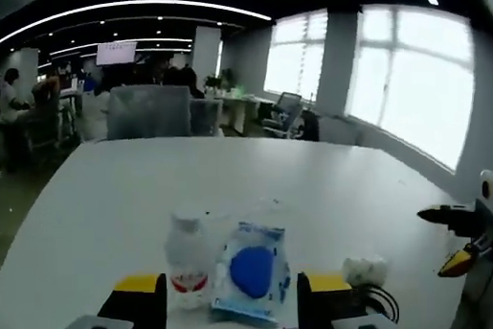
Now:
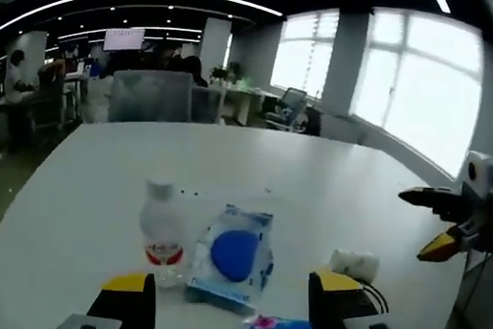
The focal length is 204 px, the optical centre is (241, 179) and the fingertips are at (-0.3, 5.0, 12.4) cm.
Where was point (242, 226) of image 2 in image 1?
[256, 242]
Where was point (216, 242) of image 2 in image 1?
[234, 260]
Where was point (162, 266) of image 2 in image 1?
[187, 293]
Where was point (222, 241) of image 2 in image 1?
[239, 259]
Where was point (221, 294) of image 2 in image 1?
[244, 312]
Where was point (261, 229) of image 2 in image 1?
[275, 244]
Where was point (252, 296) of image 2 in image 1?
[273, 311]
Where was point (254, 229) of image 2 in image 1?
[268, 245]
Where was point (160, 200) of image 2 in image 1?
[186, 233]
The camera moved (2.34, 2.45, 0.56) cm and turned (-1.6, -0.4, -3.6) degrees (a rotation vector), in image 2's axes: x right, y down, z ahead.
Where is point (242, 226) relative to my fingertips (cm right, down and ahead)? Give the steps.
In image 1: (256, 242)
Lens distortion: small
With the camera's turn undone = (256, 242) rotated by (1.6, 0.4, 3.6) degrees = (254, 237)
Disparity in x = 254 - 242 = 12 px
Pixels from centre = 254 - 241 = 13 px
Depth = (focal length * move right - pixels from centre * move ahead) / disparity = (204 * 2.34 - 13 * 0.56) / 12 = (477.36 - 7.28) / 12 = 470.08 / 12 = 39.2 cm
Right of the camera ≈ 0.2 cm
Down from the camera ≈ 9.2 cm
From the fingertips = (right, down, depth) - fingertips = (0.2, 9.2, 39.2) - (-0.3, 5.0, 12.4) = (0.5, 4.2, 26.8) cm
Between the fingers? no
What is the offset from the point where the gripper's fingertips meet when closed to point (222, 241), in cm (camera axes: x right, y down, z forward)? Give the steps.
In image 1: (239, 259)
Lens distortion: small
With the camera's turn undone = (239, 259) rotated by (1.6, 0.4, 3.6) degrees = (236, 252)
Disparity in x = 236 - 222 = 14 px
Pixels from centre = 236 - 241 = -5 px
Depth = (focal length * move right - pixels from centre * move ahead) / disparity = (204 * 2.34 - (-5) * 0.56) / 14 = (477.36 - (-2.8)) / 14 = 480.16 / 14 = 34.3 cm
Right of the camera ≈ -3.3 cm
Down from the camera ≈ 10.7 cm
From the fingertips = (right, down, depth) - fingertips = (-3.3, 10.7, 34.3) - (-0.3, 5.0, 12.4) = (-3.0, 5.7, 21.9) cm
Between the fingers? no
